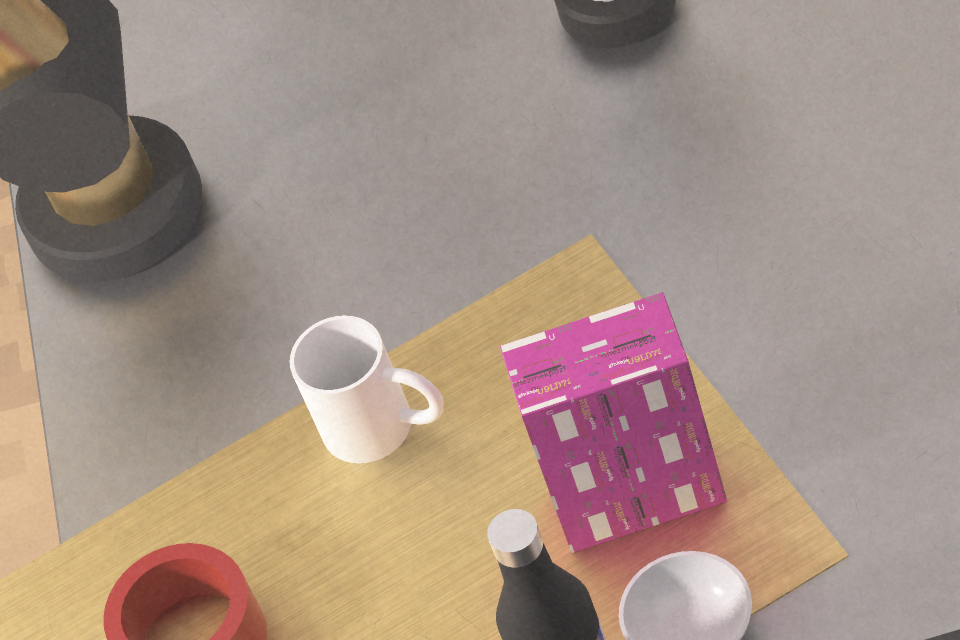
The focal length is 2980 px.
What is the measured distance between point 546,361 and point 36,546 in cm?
141.7

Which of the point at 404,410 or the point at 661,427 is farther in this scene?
the point at 404,410

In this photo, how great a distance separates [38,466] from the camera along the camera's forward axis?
3.267 m

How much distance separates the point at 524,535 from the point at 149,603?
0.391 meters

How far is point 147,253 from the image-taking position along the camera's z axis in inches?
87.83

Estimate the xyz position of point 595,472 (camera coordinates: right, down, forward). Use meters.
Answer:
(0.075, 0.099, 1.945)

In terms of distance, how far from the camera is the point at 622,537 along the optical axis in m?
2.008

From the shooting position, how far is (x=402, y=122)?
227.7 centimetres

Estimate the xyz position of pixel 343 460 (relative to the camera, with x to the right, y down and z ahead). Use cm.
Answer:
(-9.6, 9.9, 209.6)

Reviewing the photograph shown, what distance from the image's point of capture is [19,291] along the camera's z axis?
3.425 m

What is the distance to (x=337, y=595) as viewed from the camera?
203.0 cm

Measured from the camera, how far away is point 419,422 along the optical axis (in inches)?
81.67

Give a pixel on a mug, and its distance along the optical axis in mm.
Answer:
[357,389], 2027 mm

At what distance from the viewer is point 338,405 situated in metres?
2.036

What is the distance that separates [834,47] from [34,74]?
23.34 inches

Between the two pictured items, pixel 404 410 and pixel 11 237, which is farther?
pixel 11 237

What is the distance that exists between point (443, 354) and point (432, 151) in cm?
19.4

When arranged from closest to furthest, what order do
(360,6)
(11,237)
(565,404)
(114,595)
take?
(565,404) → (114,595) → (360,6) → (11,237)
